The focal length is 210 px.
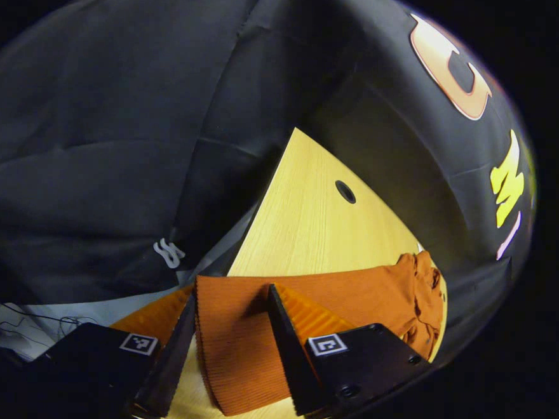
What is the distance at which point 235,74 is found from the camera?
1.039 ft

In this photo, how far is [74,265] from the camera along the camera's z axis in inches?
11.90

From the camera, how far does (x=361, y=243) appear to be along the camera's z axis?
286 mm

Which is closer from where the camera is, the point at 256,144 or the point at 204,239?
the point at 256,144

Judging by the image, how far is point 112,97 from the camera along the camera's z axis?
199mm

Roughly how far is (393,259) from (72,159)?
2.101ft

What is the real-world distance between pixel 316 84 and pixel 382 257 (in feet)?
1.31

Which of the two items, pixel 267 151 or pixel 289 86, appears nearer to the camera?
pixel 289 86

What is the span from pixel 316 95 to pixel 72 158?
1.682 feet

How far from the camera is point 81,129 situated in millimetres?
193

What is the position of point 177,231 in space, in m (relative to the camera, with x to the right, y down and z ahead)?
(-0.287, 0.073, 0.522)

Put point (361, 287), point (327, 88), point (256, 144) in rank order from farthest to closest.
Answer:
1. point (256, 144)
2. point (327, 88)
3. point (361, 287)

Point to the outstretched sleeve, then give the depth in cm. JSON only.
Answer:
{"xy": [241, 344], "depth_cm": 9.9}

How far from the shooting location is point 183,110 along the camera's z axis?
30.3 cm

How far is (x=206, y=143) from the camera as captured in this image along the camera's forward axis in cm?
40.1

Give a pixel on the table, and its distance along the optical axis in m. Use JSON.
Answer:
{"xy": [310, 230], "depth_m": 0.221}

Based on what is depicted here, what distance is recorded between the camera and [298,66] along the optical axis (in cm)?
32.0

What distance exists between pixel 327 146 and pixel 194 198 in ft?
1.20

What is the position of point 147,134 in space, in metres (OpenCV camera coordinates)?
(-0.234, -0.159, 0.292)

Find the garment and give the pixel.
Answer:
(418, 293)
